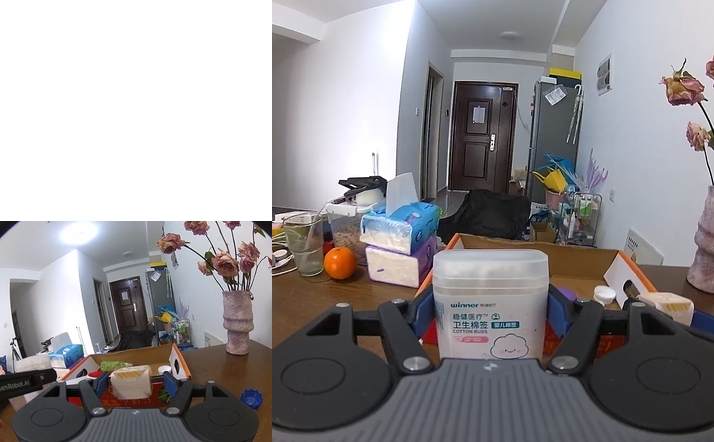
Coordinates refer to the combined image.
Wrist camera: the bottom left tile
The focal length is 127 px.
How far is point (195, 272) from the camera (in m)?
1.185
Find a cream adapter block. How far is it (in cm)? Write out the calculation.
Pixel: (132, 383)
Edge pixels: (111, 385), (151, 380)
Apparent size = √((151 - 111)² + (385 - 380)²) = 40 px
Real size ≈ 3.9 cm
Depth = focal length · real size / apparent size = 127 · 3.9 / 40 = 12.4 cm
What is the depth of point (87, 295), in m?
2.741
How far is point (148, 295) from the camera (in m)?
4.269
